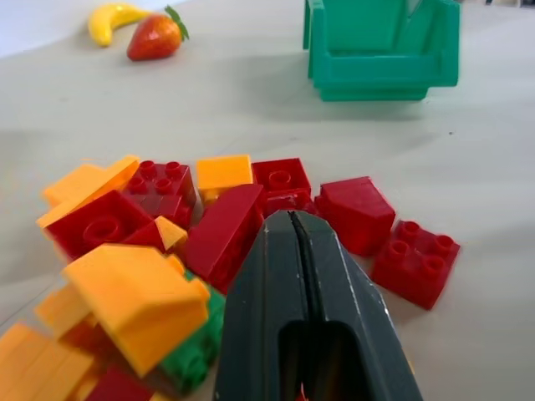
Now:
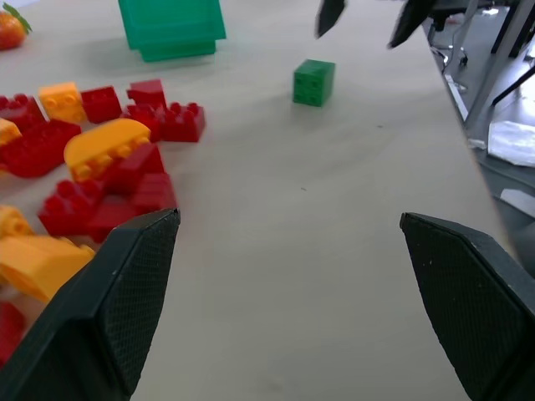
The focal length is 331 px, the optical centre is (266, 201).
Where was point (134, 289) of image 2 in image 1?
on the gripper
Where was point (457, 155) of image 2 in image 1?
out of view
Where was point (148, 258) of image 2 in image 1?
on the gripper
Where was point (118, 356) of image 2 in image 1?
on the gripper
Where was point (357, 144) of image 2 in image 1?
out of view
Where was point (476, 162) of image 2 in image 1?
out of view
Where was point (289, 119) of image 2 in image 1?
out of view
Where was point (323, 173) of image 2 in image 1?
out of view
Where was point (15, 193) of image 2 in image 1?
hidden
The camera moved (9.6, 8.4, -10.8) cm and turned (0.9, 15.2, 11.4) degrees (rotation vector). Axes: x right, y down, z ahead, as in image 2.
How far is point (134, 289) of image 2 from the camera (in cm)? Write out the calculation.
Same point in image 1: it moves with the camera, so can't triangulate
Depth ~ 6.7 cm
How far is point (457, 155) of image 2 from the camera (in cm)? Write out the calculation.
Same point in image 1: out of view, so can't triangulate
Depth ~ 27.0 cm
